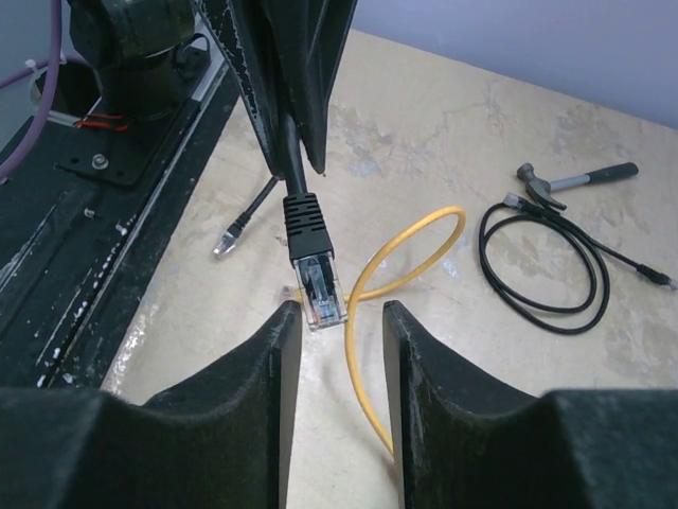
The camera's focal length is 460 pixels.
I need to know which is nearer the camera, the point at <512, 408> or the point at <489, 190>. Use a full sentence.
Of the point at <512, 408> and the point at <489, 190>, the lower depth value goes to the point at <512, 408>.
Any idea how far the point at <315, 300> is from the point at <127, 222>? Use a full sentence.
The real-world distance between the point at <315, 300> and the point at <127, 222> is approximately 315 mm.
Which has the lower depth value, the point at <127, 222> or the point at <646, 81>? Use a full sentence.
Between the point at <127, 222> and the point at <646, 81>, the one more in the foreground is the point at <127, 222>.
